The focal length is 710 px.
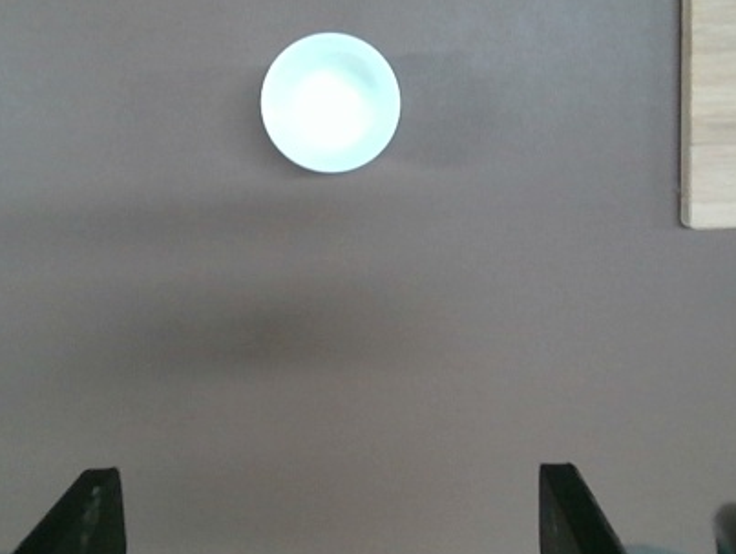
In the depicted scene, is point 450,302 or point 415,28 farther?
point 450,302

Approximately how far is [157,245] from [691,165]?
14.15 inches

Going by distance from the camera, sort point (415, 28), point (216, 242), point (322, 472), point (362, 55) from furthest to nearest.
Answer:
1. point (322, 472)
2. point (216, 242)
3. point (415, 28)
4. point (362, 55)

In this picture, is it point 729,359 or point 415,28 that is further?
point 729,359

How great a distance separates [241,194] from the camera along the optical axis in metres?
0.478

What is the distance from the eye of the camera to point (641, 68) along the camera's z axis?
1.470 ft

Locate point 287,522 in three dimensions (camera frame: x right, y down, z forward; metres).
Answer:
(-0.059, 0.178, 0.532)

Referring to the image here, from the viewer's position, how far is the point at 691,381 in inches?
19.48

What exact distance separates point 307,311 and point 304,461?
0.111 metres

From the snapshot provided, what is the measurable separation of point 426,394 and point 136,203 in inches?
9.46

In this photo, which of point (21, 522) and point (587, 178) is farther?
point (21, 522)

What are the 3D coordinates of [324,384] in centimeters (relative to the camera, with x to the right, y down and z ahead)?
(-3.1, 7.5, 50.7)

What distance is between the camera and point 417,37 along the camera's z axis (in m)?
0.450

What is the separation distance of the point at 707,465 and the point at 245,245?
0.361 meters

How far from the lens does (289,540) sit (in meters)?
0.535

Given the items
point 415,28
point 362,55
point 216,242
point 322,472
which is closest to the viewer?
point 362,55

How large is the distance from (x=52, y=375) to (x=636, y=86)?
0.451 meters

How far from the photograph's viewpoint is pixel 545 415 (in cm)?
50.5

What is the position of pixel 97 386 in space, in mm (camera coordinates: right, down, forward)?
(-193, 78, 514)

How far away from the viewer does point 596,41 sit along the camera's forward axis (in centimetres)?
44.5

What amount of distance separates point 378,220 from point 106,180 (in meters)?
0.188

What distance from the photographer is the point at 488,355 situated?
49.7cm

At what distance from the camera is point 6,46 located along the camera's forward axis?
1.514 feet
